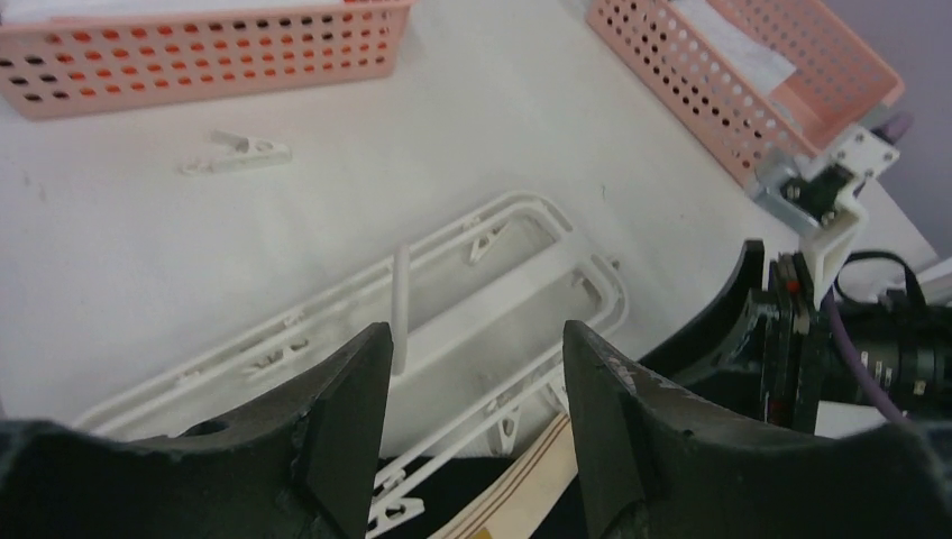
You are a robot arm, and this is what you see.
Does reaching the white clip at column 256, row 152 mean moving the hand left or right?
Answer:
Left.
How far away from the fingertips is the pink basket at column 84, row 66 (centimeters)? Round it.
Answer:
33 centimeters.
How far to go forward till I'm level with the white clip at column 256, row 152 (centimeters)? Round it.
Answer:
21 centimeters.
